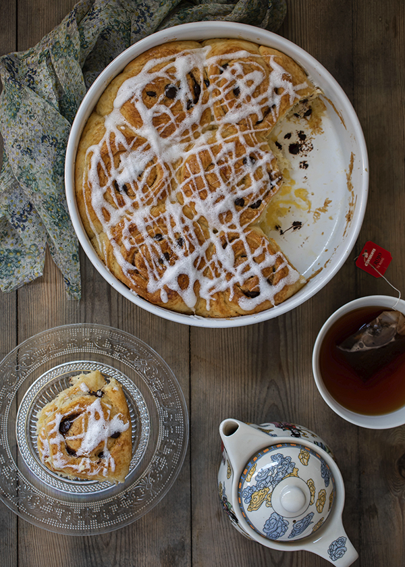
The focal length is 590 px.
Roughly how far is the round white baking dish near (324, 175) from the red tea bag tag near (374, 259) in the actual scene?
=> 9.4 centimeters
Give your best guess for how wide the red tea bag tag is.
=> 2.7 centimeters
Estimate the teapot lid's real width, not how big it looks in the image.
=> 8.0 centimeters
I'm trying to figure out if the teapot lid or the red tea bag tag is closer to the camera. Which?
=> The teapot lid
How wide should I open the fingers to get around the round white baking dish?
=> 25.9 centimeters
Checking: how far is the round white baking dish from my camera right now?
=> 51.6 centimeters
